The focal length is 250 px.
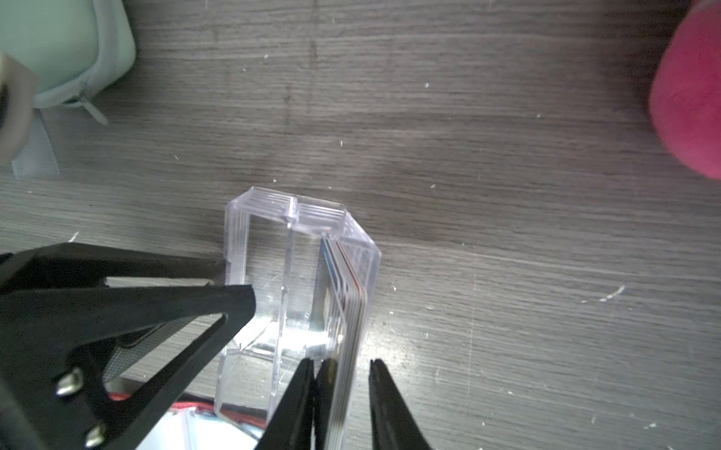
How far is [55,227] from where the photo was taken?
7.30 inches

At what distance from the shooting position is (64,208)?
18.1 cm

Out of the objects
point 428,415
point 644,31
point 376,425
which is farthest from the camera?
point 428,415

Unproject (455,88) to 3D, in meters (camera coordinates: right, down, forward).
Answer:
(0.054, -0.064, 0.123)

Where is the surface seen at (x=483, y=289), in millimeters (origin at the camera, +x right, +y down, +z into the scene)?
(74, 32, 136)

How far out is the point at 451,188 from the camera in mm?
131

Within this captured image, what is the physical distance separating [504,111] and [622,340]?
12.4 centimetres

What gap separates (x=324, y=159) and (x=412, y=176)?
0.049 metres

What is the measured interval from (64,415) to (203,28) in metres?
0.170

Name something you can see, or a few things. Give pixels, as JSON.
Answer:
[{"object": "credit cards", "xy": [347, 311]}]

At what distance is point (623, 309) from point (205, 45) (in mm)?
256

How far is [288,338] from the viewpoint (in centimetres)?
16.2

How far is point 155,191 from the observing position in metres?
0.164

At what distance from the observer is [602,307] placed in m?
0.127

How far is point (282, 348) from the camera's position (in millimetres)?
165

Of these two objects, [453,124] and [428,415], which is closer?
[453,124]

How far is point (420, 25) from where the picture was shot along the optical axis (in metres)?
0.121

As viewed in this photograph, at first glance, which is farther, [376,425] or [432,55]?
[432,55]
